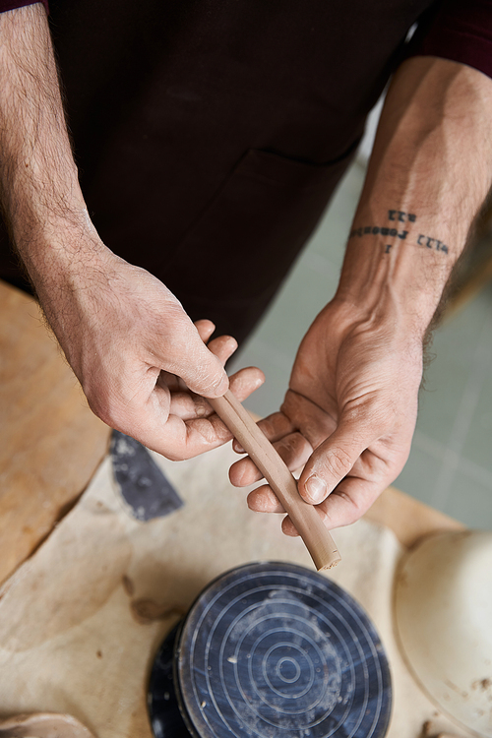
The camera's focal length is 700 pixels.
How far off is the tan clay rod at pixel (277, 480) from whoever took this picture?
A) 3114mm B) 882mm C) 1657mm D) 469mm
D
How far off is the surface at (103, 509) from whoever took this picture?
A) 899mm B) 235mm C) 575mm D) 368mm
C
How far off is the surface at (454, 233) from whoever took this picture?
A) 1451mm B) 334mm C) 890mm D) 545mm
D
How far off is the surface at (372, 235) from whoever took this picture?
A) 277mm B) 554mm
B
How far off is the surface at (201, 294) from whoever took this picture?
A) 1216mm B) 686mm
B
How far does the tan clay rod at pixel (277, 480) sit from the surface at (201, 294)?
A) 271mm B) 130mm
A
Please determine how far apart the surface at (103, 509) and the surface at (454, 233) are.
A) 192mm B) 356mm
B
